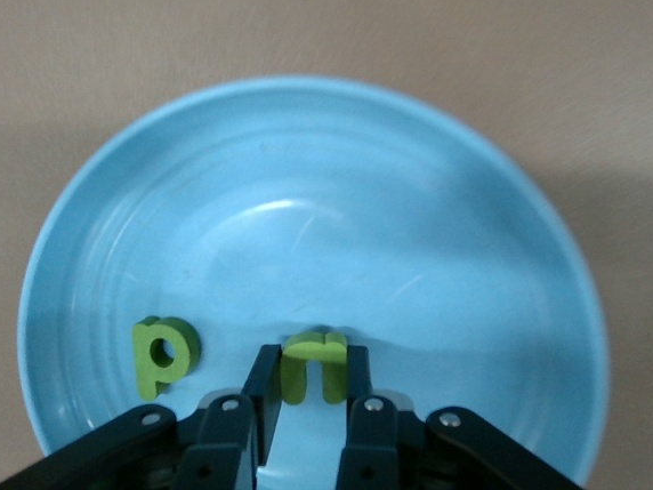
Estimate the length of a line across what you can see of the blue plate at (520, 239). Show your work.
Physical span ≈ 18.3 cm
Opposite edges: (31, 257), (592, 287)
Span in pixels = √((592 − 31)² + (287 − 257)²) = 562 px
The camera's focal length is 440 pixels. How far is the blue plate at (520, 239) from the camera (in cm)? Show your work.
Depth = focal length × physical span ÷ span in pixels = 440 × 18.3 ÷ 562 = 14.3 cm
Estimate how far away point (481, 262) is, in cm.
15.5
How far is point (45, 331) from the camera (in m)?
0.161
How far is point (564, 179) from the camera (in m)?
0.157
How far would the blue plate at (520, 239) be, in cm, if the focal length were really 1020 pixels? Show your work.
Depth = focal length × physical span ÷ span in pixels = 1020 × 18.3 ÷ 562 = 33.2 cm
